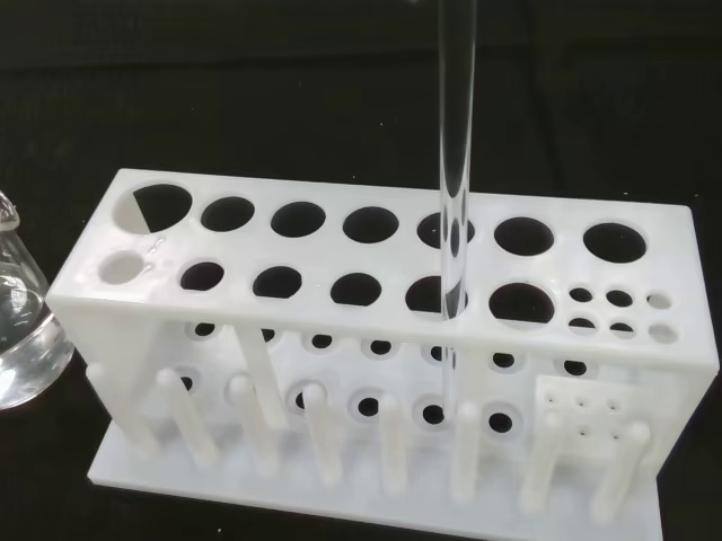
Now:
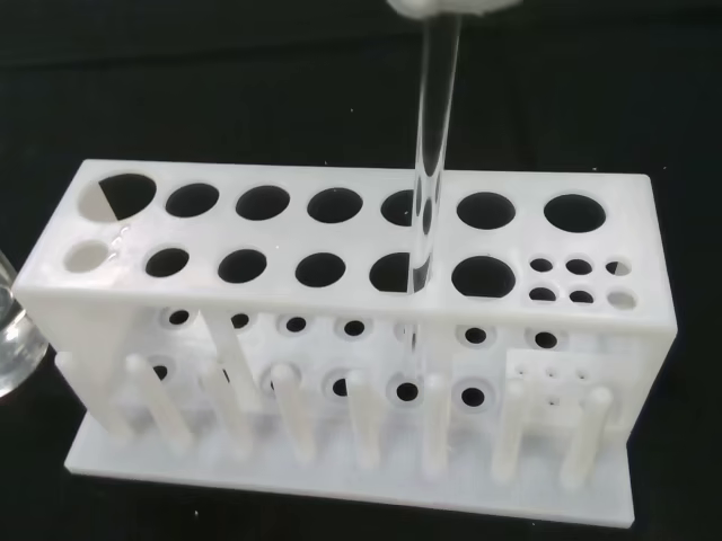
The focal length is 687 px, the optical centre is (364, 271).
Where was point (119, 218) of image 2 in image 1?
[153, 229]
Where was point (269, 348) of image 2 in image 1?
[295, 364]
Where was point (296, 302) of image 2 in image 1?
[331, 322]
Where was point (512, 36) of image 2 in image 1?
[545, 57]
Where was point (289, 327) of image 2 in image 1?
[315, 343]
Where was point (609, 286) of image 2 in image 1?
[650, 320]
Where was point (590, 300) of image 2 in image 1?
[631, 333]
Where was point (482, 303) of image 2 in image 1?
[520, 332]
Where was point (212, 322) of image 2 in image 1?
[244, 338]
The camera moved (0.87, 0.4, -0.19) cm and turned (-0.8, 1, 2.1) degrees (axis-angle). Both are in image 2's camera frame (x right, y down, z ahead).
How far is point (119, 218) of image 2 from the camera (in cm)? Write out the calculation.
In image 1: (153, 229)
Lens distortion: small
Corrected for the turn = (153, 229) rotated by (0.8, -1, -2.1) degrees = (138, 227)
Shift in x = 138 - 119 = 19 px
Pixels from centre = 138 - 364 = -226 px
Depth = (focal length * move right - pixels from centre * move ahead) / shift = (687 * 0.87 - (-226) * (-0.19)) / 19 = (597.69 - 42.94) / 19 = 554.75 / 19 = 29.2 cm
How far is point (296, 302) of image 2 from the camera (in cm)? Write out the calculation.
In image 1: (331, 322)
Lens distortion: small
Corrected for the turn = (331, 322) rotated by (0.8, -1, -2.1) degrees = (321, 314)
Shift in x = 321 - 296 = 25 px
Pixels from centre = 321 - 364 = -43 px
Depth = (focal length * move right - pixels from centre * move ahead) / shift = (687 * 0.87 - (-43) * (-0.19)) / 25 = (597.69 - 8.17) / 25 = 589.52 / 25 = 23.6 cm
